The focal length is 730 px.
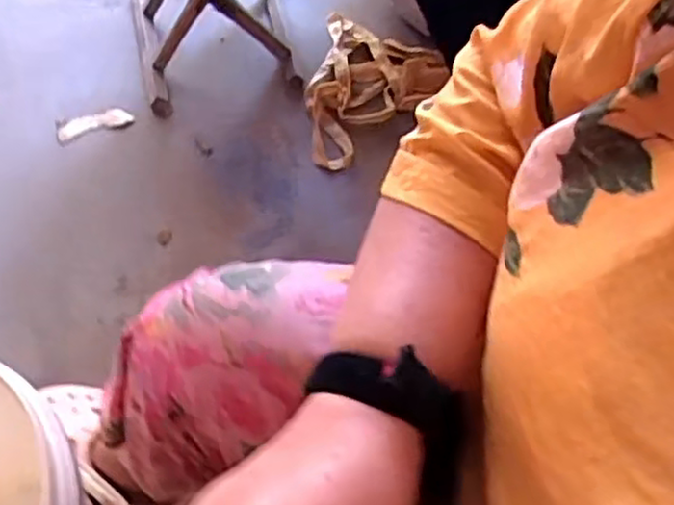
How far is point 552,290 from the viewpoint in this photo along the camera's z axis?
10.57 inches

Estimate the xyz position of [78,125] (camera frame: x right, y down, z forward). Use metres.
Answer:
(-0.428, -0.210, 1.181)

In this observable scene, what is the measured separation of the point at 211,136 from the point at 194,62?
0.180 m

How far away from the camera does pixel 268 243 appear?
1.058m

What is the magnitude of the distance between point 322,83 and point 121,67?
1.218 ft

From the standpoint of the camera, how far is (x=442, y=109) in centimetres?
37.8

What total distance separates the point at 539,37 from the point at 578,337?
0.155 m

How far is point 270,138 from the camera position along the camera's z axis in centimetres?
116.0

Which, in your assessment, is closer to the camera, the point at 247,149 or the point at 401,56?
the point at 247,149

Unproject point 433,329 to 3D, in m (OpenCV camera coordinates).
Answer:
(0.042, 0.034, 0.320)

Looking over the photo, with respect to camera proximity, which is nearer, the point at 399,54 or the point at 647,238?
the point at 647,238

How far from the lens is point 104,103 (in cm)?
125.0

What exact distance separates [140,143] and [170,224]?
0.172 m

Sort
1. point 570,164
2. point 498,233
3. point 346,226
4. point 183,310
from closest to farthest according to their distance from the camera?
point 570,164, point 498,233, point 183,310, point 346,226

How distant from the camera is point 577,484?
0.249 metres

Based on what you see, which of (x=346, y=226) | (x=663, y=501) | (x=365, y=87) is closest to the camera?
(x=663, y=501)

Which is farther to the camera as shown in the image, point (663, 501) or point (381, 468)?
point (381, 468)

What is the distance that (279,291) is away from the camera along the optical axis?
44.7cm

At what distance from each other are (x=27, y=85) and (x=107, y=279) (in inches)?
18.16

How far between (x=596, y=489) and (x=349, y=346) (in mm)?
124

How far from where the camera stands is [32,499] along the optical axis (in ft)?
2.727

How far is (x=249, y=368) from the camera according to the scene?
0.419 metres

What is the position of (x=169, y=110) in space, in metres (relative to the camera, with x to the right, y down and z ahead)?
(-0.278, -0.237, 1.195)
